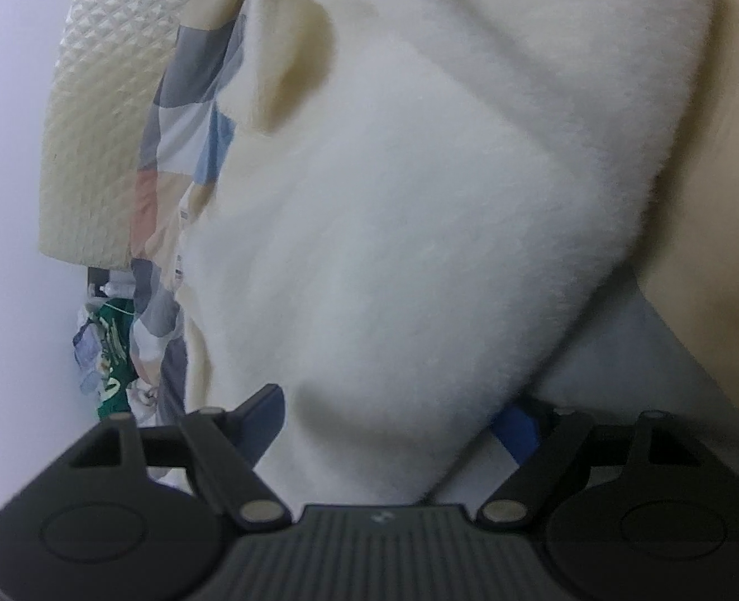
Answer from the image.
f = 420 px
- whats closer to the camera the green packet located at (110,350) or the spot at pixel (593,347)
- the spot at pixel (593,347)
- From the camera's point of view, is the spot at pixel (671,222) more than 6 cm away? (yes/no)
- yes
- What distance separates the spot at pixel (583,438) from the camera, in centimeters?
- about 7.7 cm
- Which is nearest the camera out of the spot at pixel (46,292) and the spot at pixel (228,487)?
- the spot at pixel (228,487)
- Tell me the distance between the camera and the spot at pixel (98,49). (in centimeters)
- about 78.9 cm
